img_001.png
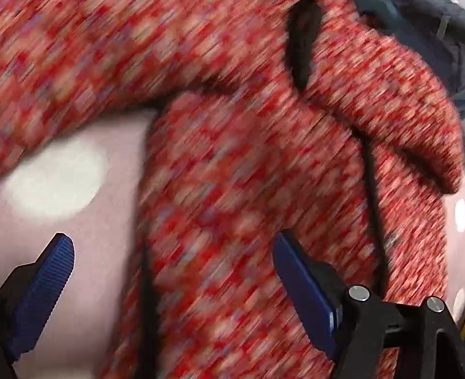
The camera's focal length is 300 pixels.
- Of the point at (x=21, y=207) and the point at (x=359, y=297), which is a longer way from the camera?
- the point at (x=21, y=207)
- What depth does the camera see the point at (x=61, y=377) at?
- about 171 millimeters
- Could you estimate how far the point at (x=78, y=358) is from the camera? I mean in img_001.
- about 180 millimeters
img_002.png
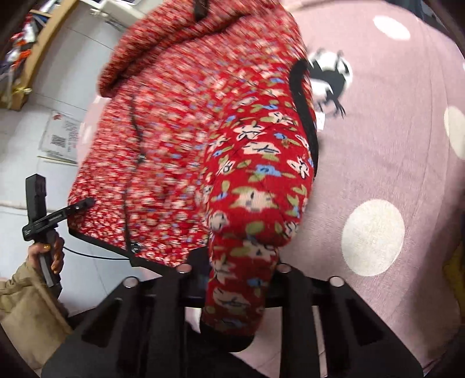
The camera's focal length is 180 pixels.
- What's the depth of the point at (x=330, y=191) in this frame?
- about 171 millimeters
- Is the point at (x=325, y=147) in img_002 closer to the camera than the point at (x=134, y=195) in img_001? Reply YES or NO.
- YES
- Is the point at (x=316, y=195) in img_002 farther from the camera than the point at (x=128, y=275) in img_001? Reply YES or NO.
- NO
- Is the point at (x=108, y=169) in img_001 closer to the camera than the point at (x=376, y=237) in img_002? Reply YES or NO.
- NO
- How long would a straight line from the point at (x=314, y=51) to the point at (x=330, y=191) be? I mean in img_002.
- about 207 millimeters
